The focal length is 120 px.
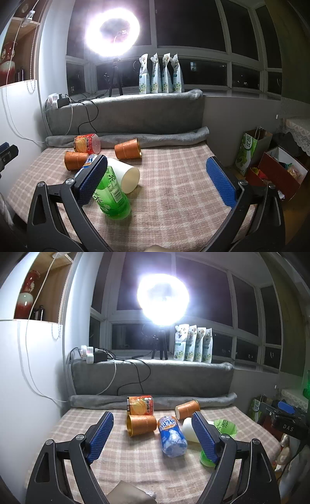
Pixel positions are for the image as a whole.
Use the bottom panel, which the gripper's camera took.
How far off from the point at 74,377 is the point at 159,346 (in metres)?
0.426

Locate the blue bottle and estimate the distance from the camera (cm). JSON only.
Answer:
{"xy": [172, 436], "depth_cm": 26.2}

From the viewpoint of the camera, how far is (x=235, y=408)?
48.3 cm

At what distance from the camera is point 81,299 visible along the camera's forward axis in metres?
0.484

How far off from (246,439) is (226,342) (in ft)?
4.473

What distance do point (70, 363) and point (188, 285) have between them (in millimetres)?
1433

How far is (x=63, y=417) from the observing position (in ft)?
1.194

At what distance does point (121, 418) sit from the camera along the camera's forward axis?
42.0 cm

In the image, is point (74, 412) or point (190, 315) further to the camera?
point (190, 315)

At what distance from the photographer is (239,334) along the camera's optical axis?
3.957 ft

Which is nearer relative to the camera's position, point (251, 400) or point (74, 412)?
point (74, 412)

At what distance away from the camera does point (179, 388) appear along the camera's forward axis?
531mm

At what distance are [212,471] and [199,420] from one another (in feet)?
0.765

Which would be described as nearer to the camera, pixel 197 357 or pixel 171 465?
pixel 171 465

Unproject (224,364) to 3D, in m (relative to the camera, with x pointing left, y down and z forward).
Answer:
(-0.376, -0.087, 0.549)

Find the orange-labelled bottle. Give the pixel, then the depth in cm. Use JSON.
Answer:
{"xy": [140, 404], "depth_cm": 40.5}

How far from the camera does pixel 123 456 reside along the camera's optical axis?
0.257 meters

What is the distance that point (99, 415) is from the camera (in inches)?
16.62

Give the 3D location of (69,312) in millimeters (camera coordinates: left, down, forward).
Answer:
(412, -340, 410)
